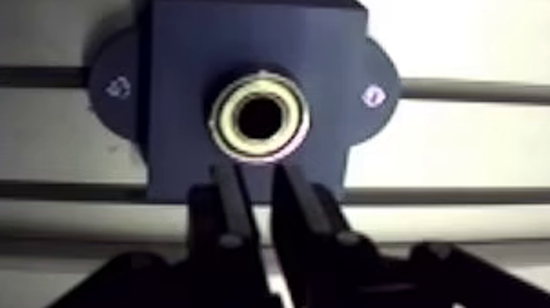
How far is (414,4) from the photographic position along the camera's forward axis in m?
0.265

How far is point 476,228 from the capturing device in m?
0.319

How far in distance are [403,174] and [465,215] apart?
42 mm

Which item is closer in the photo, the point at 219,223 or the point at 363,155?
the point at 219,223

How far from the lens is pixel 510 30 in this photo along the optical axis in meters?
0.276

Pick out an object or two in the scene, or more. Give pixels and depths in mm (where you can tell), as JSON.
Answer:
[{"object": "eared housing block", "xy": [177, 77], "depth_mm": 236}, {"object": "pale gold metal bearing ring", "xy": [263, 117]}]

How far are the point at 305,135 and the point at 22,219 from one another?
12.3cm

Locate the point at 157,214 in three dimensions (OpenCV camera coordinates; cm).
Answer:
(-4.9, 2.5, 28.8)

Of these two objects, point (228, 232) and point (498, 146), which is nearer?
point (228, 232)

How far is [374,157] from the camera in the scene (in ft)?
0.958

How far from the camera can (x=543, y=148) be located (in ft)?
1.003

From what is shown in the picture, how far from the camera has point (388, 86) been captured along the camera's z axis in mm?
268

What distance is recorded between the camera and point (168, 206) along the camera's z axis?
0.287 m

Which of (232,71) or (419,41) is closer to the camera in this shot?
(232,71)

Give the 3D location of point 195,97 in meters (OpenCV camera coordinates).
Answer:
(-0.027, -0.020, 0.240)

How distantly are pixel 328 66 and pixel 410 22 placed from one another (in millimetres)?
47

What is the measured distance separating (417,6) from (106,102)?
4.93 inches

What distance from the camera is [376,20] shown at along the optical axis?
0.870 feet
